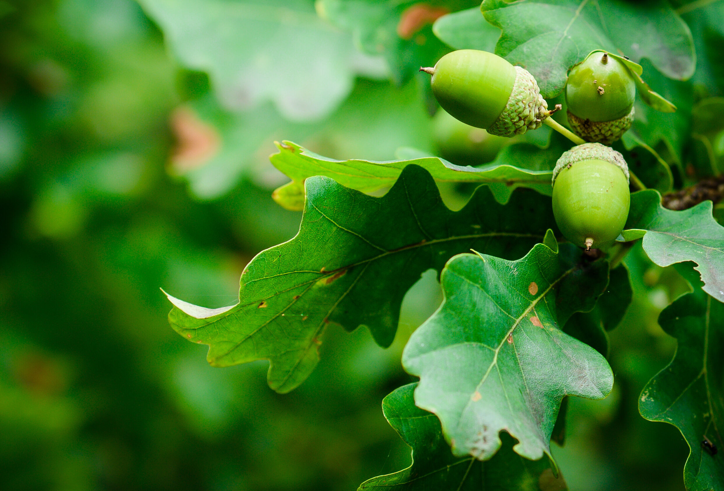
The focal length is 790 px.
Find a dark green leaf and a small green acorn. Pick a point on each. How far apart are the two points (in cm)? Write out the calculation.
Dark green leaf: pixel (354, 269), depth ≈ 18.9 cm
Small green acorn: pixel (488, 92), depth ≈ 16.3 cm
Gap in the image plane ≈ 4.6 cm
Depth gap = 18.9 - 16.3 = 2.6 cm
Straight-line distance = sqrt(gap in the image plane^2 + depth gap^2) = sqrt(4.6^2 + 2.6^2) = 5.3 cm
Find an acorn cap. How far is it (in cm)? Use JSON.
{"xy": [590, 155], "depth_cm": 17.4}
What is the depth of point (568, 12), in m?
0.196
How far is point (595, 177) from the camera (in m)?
0.167
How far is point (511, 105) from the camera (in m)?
0.166
